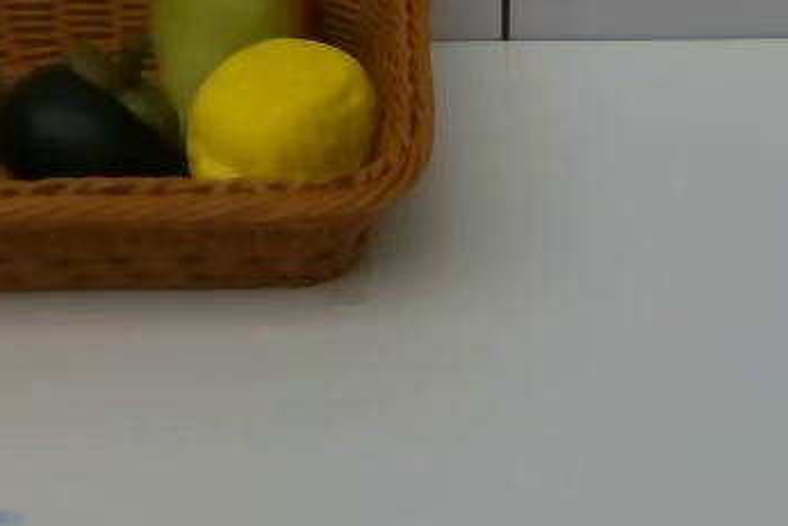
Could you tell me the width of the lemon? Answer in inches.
2.7
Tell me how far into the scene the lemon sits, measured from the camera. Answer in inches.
19.9
